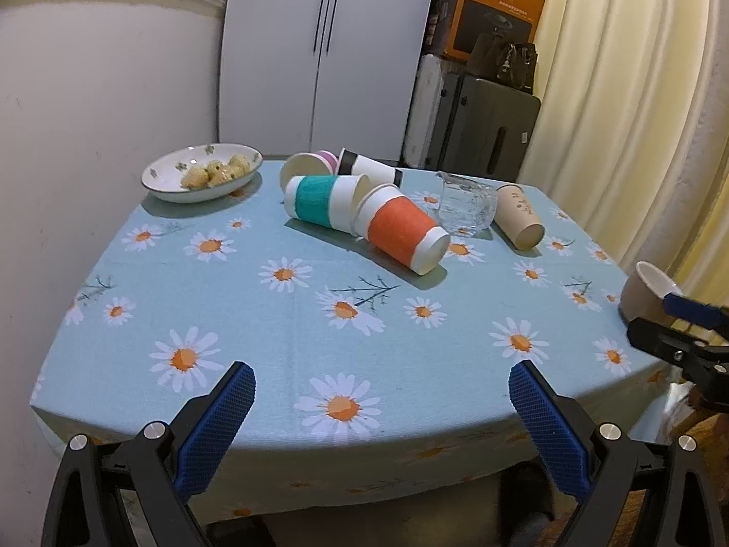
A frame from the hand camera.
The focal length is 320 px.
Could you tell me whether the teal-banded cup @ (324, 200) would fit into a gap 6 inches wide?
yes

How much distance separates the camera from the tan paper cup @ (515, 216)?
16.5 inches

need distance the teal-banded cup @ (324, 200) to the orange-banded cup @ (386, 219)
3.0 inches

